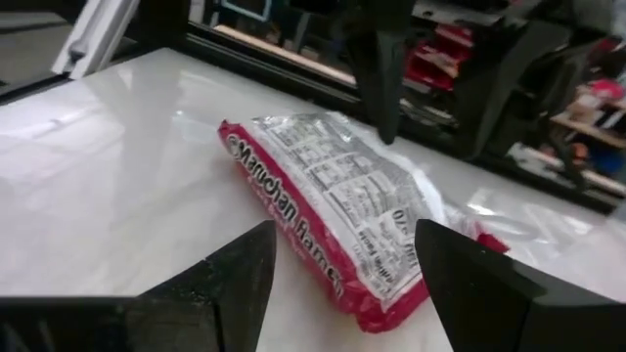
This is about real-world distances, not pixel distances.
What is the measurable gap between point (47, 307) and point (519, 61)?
216mm

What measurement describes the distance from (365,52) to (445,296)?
14.9 centimetres

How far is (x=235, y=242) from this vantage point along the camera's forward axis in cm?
8.5

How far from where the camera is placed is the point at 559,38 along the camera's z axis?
18.0 cm

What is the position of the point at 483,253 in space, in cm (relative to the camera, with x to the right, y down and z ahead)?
(4.2, 1.9, 7.7)

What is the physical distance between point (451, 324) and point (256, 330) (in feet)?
0.170

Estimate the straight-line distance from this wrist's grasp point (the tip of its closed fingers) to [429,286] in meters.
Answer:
0.032

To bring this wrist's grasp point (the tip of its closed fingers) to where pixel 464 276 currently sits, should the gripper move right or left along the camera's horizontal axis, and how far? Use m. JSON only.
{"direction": "right", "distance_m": 0.026}

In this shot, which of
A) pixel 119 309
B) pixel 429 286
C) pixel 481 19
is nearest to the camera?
pixel 119 309

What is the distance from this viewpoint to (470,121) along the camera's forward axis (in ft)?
0.613

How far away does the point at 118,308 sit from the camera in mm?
34

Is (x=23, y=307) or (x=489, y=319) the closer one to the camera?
(x=23, y=307)

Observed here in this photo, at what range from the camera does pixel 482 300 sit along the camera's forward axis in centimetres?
7.0

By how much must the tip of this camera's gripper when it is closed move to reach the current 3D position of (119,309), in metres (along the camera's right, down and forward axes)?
(-0.032, -0.004, -0.075)

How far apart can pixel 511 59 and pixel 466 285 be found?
0.151m

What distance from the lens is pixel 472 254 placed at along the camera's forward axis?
7.6cm

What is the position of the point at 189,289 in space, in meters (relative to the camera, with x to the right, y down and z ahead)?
(-0.024, 0.021, 0.059)

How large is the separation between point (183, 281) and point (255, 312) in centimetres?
2.6

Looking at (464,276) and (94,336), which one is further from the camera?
(464,276)

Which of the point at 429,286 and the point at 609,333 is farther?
the point at 429,286

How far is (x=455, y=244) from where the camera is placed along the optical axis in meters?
0.083

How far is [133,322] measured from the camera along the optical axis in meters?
0.036

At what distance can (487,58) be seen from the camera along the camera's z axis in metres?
0.184

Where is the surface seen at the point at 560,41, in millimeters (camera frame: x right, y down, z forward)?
(143, -78, 181)

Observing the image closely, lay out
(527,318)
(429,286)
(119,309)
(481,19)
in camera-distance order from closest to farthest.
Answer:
(119,309) → (527,318) → (429,286) → (481,19)

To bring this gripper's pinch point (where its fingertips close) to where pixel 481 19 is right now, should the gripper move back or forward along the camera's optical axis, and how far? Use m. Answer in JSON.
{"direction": "forward", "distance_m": 0.083}

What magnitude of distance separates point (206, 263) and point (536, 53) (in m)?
0.205
